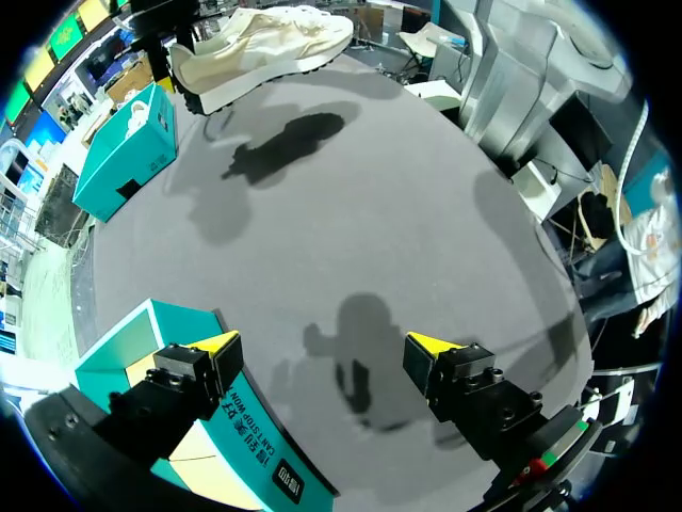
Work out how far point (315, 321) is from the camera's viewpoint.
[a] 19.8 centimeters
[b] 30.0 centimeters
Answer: b
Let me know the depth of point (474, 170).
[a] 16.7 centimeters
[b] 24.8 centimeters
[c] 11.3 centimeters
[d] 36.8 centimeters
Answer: d
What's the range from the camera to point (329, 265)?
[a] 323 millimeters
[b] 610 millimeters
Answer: a
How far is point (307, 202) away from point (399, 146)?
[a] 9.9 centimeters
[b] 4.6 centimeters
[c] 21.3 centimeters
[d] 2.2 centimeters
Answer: c
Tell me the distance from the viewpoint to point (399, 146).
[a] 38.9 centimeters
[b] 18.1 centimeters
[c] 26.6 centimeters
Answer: a
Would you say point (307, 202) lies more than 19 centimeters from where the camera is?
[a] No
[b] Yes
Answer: b
